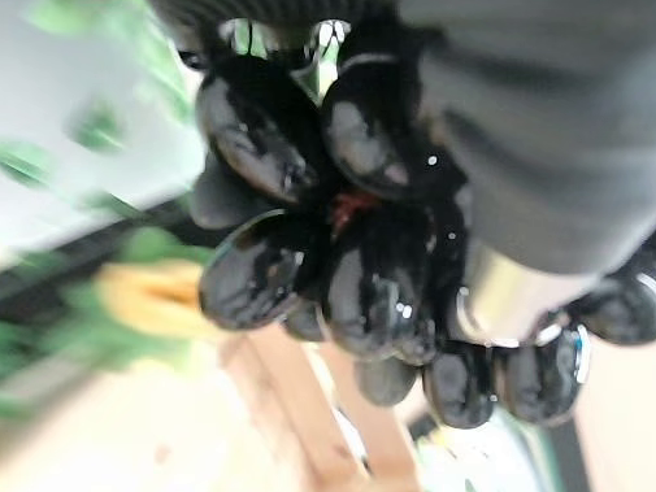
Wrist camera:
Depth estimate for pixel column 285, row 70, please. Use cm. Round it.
9 cm
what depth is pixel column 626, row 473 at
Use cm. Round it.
21 cm
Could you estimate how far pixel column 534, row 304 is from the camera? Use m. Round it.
0.07 m
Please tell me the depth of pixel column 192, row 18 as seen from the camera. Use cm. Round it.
8 cm
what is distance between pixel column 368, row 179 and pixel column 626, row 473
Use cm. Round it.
25 cm
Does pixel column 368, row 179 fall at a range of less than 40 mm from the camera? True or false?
false
